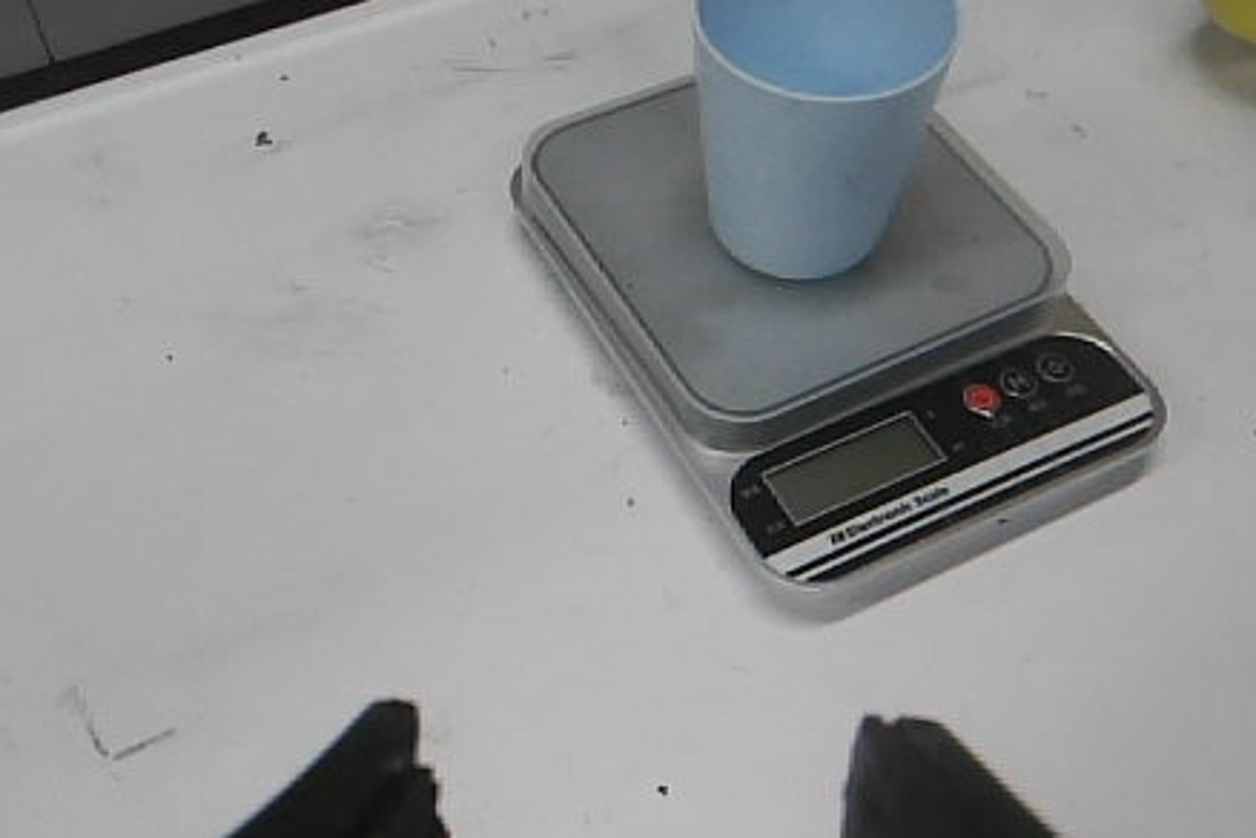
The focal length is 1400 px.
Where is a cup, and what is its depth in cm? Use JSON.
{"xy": [824, 30], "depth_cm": 43.3}
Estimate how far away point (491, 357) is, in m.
0.476
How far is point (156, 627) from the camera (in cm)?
41.1
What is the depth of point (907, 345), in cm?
43.5
